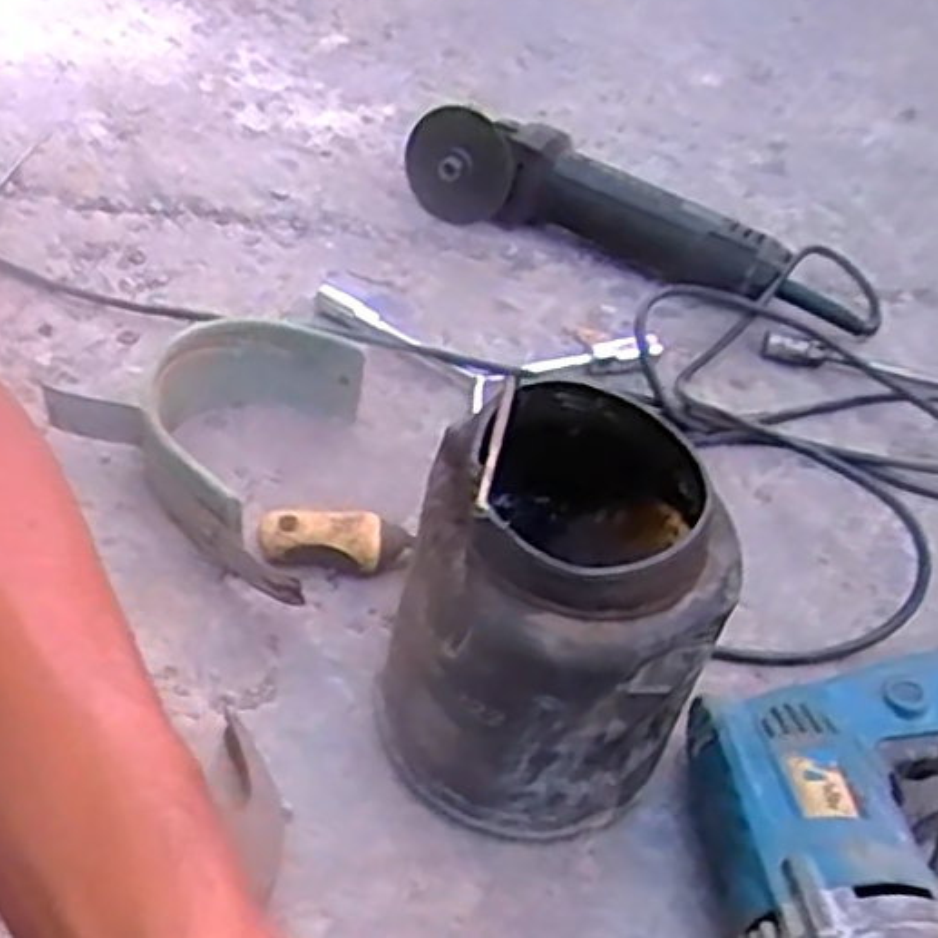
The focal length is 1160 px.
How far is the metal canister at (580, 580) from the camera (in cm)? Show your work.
Opposite edges: (615, 393), (504, 838)
Real size ≈ 20.4 cm
Apparent size = √((615 − 504)² + (838 − 393)²) = 459 px
Distance from the camera = focal length × real size / apparent size = 1160 × 20.4 / 459 = 51.6 cm
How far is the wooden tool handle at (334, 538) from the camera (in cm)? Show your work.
Opposite edges: (256, 538), (412, 543)
Real size ≈ 8.6 cm
Apparent size = √((412 − 256)² + (543 − 538)²) = 156 px
Distance from the camera = focal length × real size / apparent size = 1160 × 8.6 / 156 = 63.9 cm
